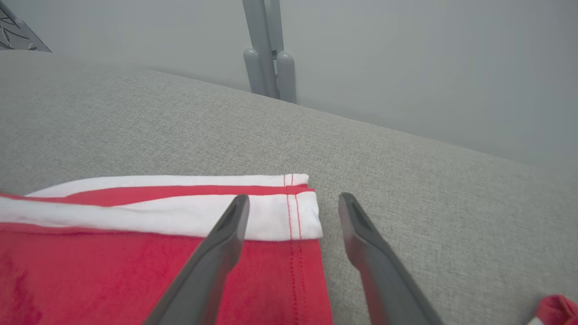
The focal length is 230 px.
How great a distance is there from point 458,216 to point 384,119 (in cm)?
37.8

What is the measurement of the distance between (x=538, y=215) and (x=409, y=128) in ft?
1.193

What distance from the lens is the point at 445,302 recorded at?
4.77 inches

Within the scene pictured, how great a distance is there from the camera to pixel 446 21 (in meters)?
0.329

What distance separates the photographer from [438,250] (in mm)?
141

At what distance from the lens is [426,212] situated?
160 mm

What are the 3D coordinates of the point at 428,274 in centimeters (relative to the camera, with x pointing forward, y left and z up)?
(13.2, -8.5, -6.9)

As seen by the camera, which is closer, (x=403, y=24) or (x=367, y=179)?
(x=367, y=179)

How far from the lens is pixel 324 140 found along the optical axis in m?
0.219

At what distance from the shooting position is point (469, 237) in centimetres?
14.4

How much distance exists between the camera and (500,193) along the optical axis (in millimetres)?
162

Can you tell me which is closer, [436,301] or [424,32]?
[436,301]

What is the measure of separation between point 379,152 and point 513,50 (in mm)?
296

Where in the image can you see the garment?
[134, 273]

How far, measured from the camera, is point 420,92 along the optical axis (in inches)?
16.51

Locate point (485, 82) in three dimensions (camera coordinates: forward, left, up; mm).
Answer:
(356, -310, 128)

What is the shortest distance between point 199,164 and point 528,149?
21.55 inches

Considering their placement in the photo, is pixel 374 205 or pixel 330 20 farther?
pixel 330 20
